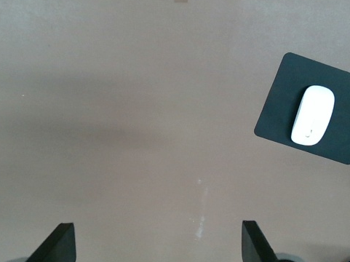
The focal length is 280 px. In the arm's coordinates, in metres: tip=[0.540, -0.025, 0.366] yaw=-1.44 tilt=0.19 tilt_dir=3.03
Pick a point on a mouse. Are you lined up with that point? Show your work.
Mouse: pixel (312, 114)
Spot straight below the gripper: (180, 99)
Offset right in the picture ≈ 0.235 m
Offset up in the picture ≈ -0.025 m
Picture right, in the arm's axes = (cos(yaw), sin(yaw)) = (cos(-1.44), sin(-1.44)) = (0.130, -0.991)
Picture up, in the arm's axes = (-sin(yaw), cos(yaw)) = (0.991, 0.130)
Move = offset right * picture right + offset up * picture up = 0.235 * (0.130, -0.991) + (-0.025) * (0.991, 0.130) = (0.006, -0.236) m
Goal = tip + move = (0.540, -0.025) + (0.006, -0.236) = (0.546, -0.261) m
Distance to move = sqrt(0.006^2 + (-0.236)^2) = 0.236 m
Lined up (within 0.02 m)? 0.236 >= 0.02, so no
